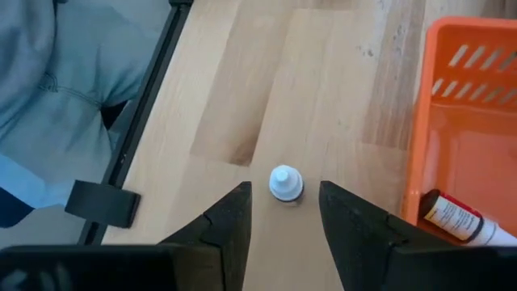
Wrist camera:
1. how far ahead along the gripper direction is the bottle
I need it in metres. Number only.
0.016
